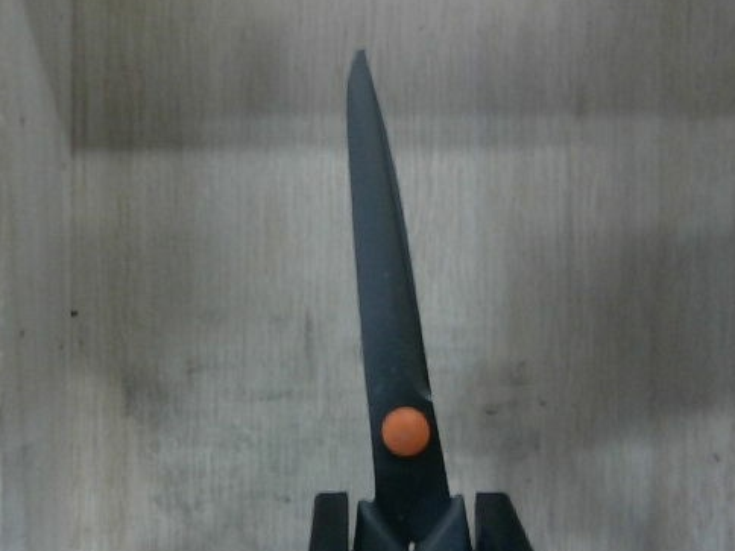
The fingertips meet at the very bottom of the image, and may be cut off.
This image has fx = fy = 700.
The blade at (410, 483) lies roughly 0.021 metres from the fingertips.
